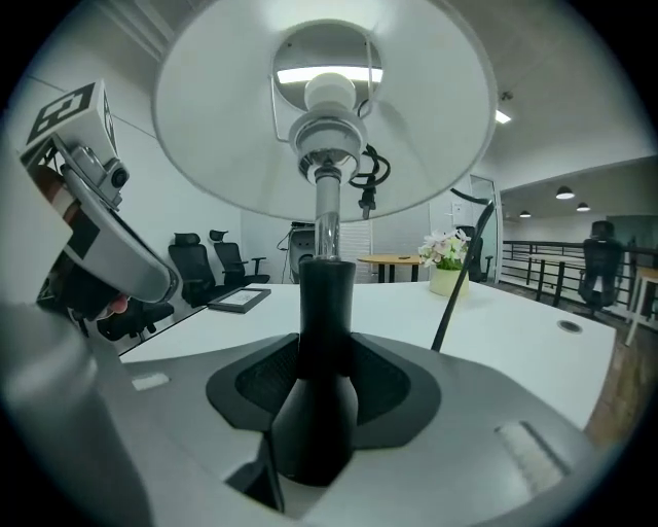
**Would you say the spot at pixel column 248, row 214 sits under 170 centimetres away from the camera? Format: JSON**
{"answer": false}

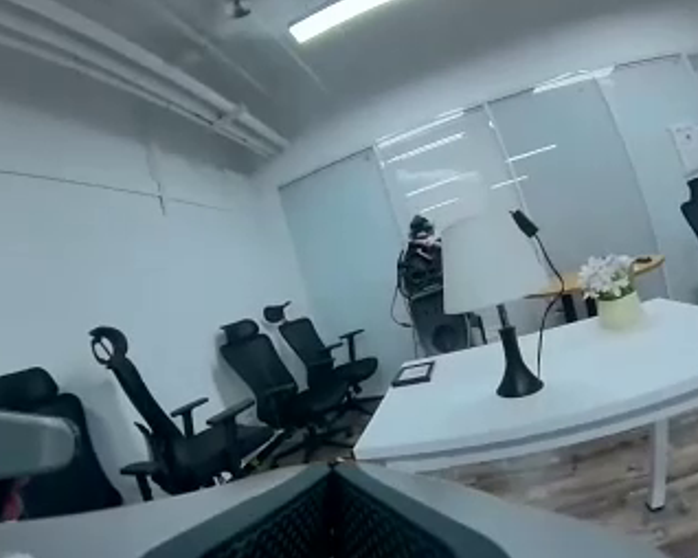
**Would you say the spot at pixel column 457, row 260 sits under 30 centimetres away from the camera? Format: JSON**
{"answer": false}

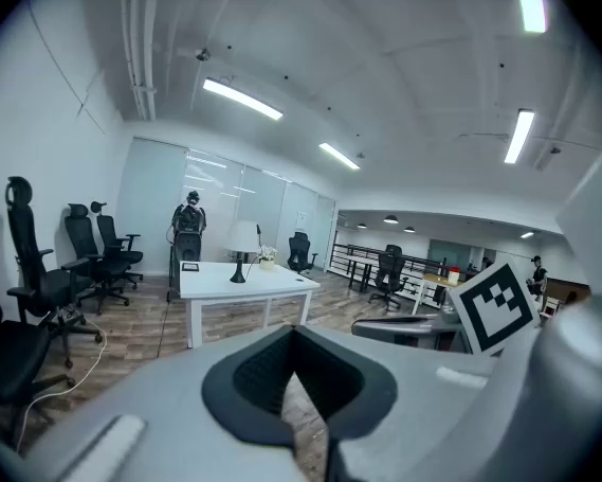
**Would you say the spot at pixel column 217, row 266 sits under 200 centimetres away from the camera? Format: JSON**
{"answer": true}

